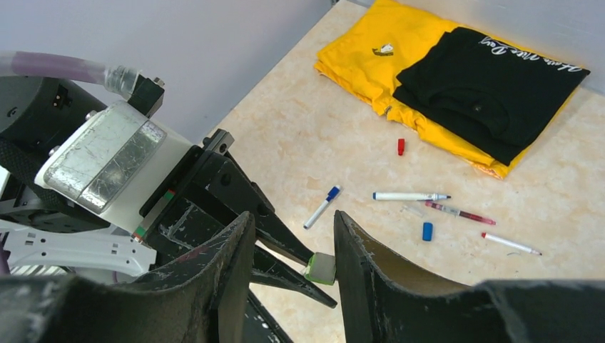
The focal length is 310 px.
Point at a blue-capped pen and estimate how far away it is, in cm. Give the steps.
Location: (334, 191)
Edge pixels: (304, 228), (339, 186)
Size in the image = √((339 − 304)² + (228 − 186)²) = 55 px
Actual size ≈ 10.9 cm
Depth = focal length × actual size / size in the image = 310 × 10.9 / 55 = 61.4 cm
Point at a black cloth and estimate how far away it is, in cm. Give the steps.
Location: (481, 86)
Edge pixels: (432, 47), (549, 119)
Size in the image = √((549 − 432)² + (119 − 47)²) = 137 px
Actual size ≈ 25.9 cm
Depth = focal length × actual size / size in the image = 310 × 25.9 / 137 = 58.6 cm
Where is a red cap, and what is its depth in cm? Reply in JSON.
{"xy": [402, 141], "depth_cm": 62.3}
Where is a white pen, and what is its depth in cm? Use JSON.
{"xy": [379, 196], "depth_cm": 59.7}
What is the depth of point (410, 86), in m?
0.634
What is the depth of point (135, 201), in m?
0.161
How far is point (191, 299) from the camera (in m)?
0.058
